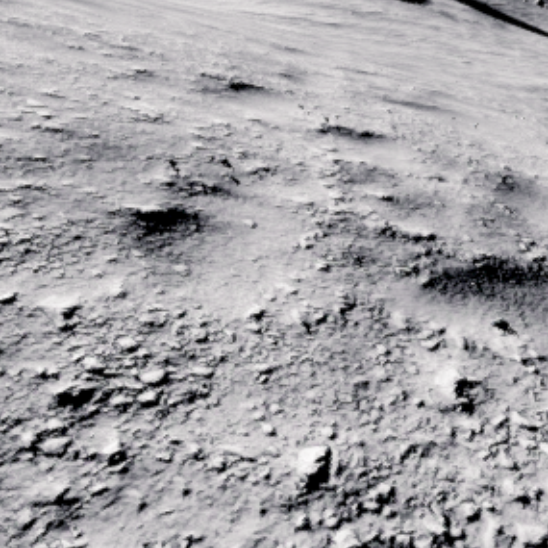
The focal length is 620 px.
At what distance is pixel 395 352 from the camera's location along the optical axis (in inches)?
72.1

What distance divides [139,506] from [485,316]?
141 cm

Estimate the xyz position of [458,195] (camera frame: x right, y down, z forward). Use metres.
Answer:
(1.09, -0.47, 3.49)

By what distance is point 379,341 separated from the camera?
187 centimetres

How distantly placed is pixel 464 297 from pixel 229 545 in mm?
1400

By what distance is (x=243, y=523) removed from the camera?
4.00 ft

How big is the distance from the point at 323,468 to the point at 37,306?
785mm

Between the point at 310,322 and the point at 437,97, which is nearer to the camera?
the point at 310,322

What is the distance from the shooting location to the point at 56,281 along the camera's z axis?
5.65ft

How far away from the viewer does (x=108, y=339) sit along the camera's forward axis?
158 cm

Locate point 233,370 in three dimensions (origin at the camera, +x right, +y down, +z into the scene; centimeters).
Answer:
(-9, 22, 159)

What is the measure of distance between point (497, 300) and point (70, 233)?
4.99 feet

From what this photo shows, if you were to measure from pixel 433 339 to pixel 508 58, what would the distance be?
25.4 meters

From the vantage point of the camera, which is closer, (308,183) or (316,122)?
(308,183)

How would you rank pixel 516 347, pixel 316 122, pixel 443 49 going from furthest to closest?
pixel 443 49, pixel 316 122, pixel 516 347

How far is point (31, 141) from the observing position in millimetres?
2485

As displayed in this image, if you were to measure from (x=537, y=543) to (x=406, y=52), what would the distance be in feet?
54.7

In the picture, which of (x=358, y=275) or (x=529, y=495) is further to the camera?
(x=358, y=275)

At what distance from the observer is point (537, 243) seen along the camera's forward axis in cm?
308

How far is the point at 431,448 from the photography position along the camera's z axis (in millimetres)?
1507

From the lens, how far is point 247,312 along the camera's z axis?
6.00 feet

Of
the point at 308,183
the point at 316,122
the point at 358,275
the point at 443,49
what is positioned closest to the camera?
the point at 358,275

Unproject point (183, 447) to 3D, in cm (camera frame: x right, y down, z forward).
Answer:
(-17, 33, 134)
